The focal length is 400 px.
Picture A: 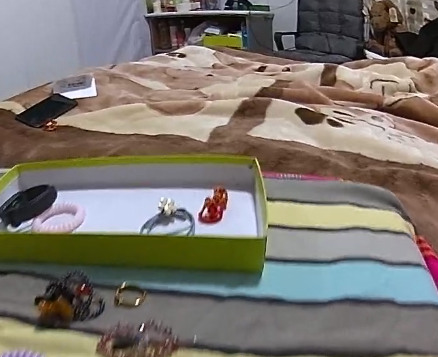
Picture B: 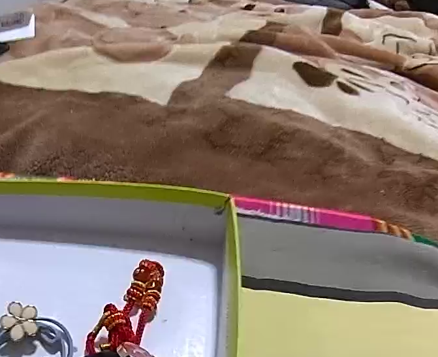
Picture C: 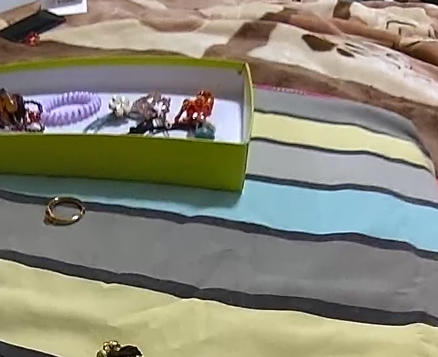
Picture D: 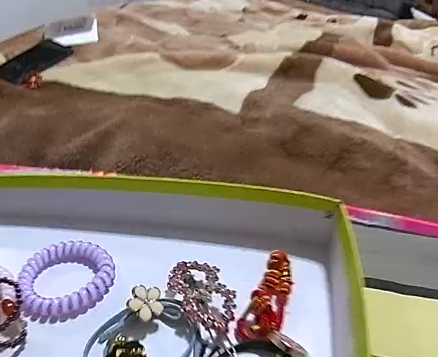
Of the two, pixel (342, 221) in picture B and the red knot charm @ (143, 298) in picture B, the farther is pixel (342, 221) in picture B.
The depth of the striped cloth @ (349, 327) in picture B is 0.182 m.
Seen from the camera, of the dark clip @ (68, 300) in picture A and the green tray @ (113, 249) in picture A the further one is the green tray.
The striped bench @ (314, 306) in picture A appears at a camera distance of 0.271 m.
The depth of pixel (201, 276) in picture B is 0.196 m.
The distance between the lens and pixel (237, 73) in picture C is 0.348 m.
